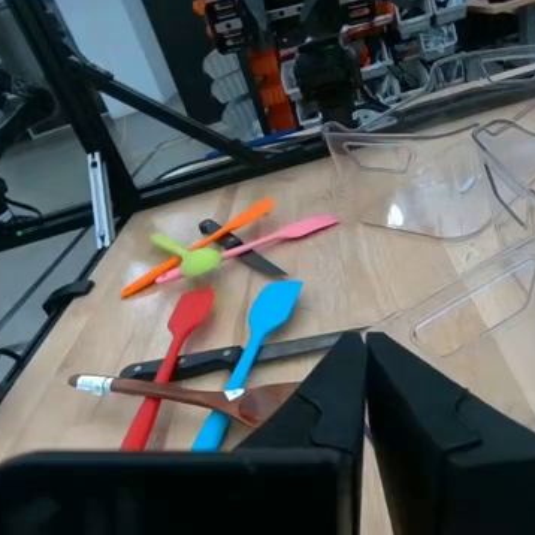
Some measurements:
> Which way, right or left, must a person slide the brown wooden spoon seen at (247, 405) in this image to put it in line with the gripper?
Right
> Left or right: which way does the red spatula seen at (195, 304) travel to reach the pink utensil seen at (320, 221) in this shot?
Right
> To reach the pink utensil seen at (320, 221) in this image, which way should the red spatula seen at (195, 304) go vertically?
Up
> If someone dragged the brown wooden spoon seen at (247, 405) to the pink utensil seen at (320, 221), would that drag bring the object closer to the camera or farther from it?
Farther
